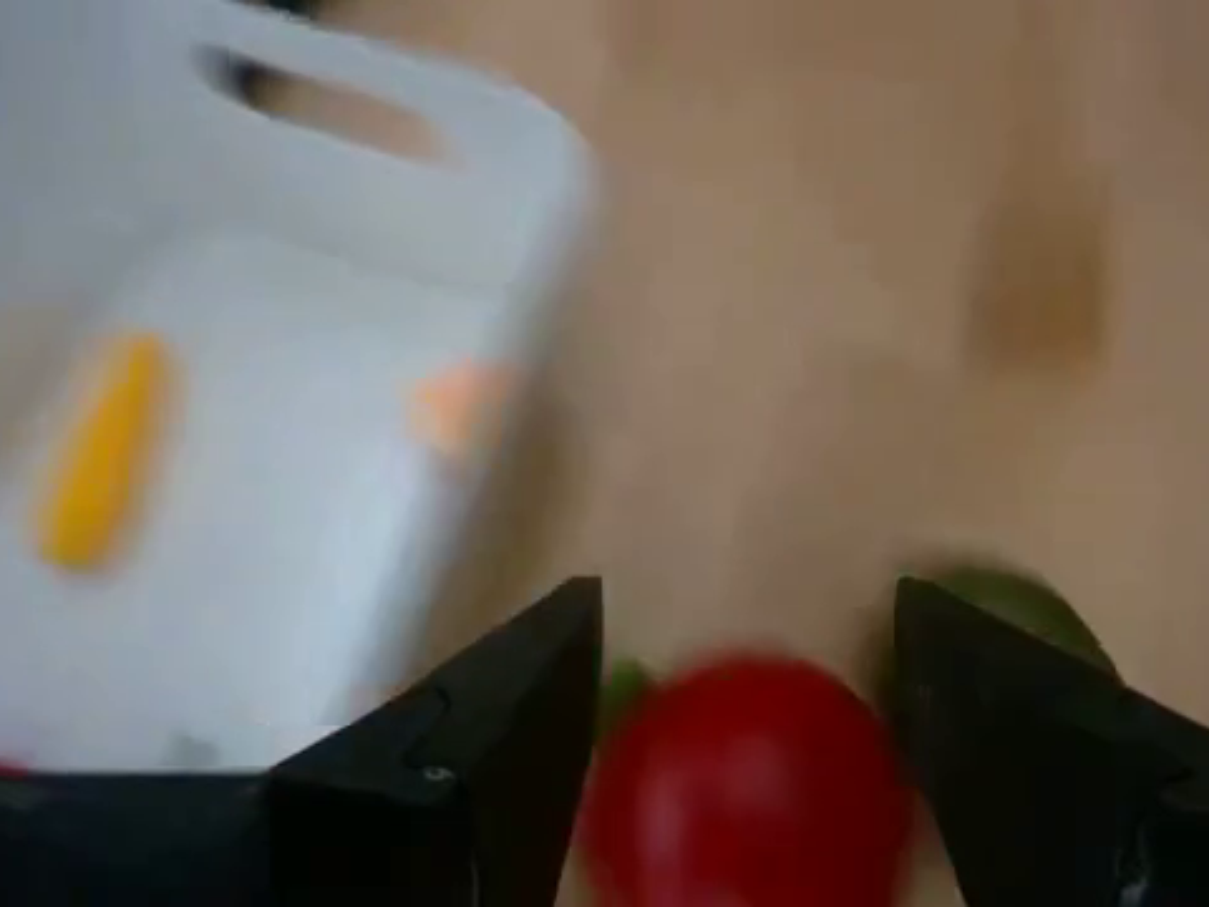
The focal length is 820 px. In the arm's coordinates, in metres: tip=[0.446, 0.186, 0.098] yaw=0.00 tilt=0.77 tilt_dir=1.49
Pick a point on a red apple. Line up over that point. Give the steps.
Red apple: at (746, 787)
Spot straight below the gripper: (709, 675)
Offset right in the picture ≈ 0.006 m
Offset up in the picture ≈ -0.021 m
Picture right, in the arm's axes = (cos(yaw), sin(yaw)) = (cos(0.00), sin(0.00)) = (1.000, 0.000)
Picture up, in the arm's axes = (-sin(yaw), cos(yaw)) = (0.000, 1.000)
Move = offset right × picture right + offset up × picture up = 0.006 × (1.000, 0.000) + (-0.021) × (0.000, 1.000) = (0.006, -0.021) m
Target = tip + move = (0.446, 0.186) + (0.006, -0.021) = (0.452, 0.165) m
Length of the move = √(0.006² + (-0.021)²) = 0.022 m
Lined up to begin with (within 0.02 m)? 0.022 ≥ 0.02, so no
